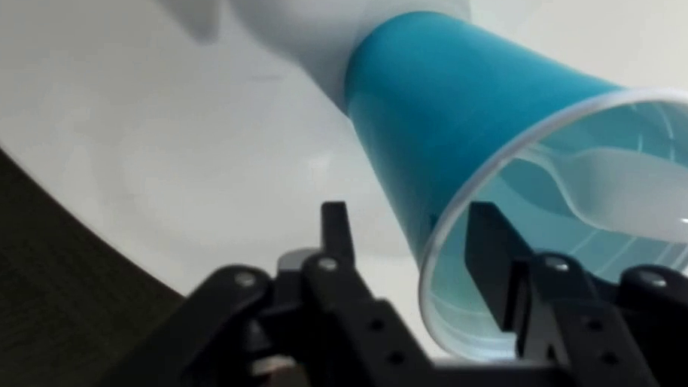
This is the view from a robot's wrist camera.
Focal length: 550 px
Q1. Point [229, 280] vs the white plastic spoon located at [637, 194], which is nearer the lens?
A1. Point [229, 280]

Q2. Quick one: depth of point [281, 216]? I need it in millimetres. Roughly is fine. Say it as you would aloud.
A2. Two hundred sixty-seven millimetres

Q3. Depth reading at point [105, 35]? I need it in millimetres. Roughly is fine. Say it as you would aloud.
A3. One hundred ninety-two millimetres

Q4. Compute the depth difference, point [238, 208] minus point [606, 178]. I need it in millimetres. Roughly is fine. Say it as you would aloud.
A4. Seventy-nine millimetres

